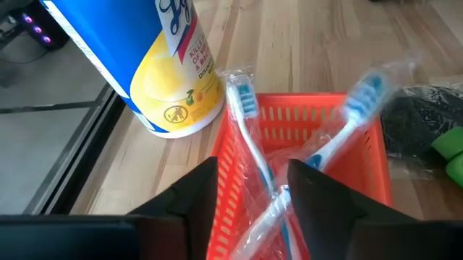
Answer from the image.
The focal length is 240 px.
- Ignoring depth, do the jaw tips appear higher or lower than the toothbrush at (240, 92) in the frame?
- Lower.
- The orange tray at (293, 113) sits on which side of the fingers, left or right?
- Right.
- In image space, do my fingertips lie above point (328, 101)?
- No.
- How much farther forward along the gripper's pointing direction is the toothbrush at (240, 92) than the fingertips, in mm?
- 93 mm.
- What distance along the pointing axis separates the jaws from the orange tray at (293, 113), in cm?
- 9.7 cm.
